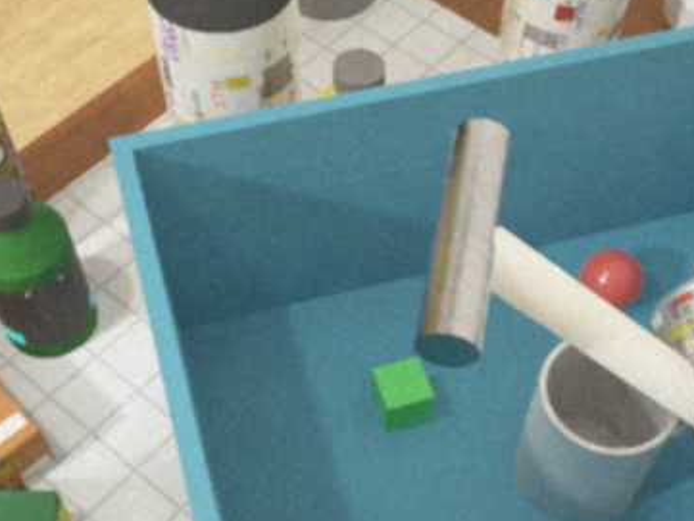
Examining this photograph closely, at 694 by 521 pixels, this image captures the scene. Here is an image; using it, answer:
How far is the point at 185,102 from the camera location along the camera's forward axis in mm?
645

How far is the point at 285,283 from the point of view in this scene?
0.645m

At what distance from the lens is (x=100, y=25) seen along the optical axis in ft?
7.318

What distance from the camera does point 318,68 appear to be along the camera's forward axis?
0.798m

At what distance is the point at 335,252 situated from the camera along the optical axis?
63.4cm

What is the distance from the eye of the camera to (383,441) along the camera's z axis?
607 millimetres

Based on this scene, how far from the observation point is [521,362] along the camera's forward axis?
25.19 inches

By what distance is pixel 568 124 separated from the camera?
1.961ft
